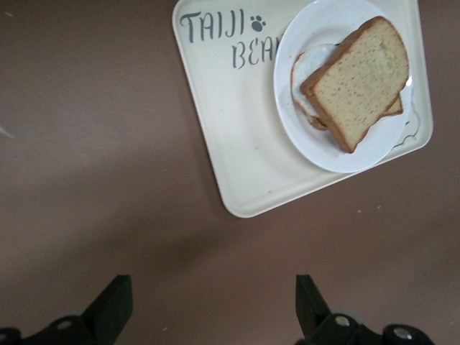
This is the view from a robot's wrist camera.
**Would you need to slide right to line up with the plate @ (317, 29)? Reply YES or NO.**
YES

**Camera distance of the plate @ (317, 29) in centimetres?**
about 34.3 cm

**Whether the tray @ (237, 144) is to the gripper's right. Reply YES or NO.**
YES

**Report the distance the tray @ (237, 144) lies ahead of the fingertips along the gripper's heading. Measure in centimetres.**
about 19.3 cm

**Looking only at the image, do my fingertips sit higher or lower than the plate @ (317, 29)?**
lower

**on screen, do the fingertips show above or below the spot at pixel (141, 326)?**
above

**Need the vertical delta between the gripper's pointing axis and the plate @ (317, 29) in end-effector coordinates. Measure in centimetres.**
up by 22.7 cm

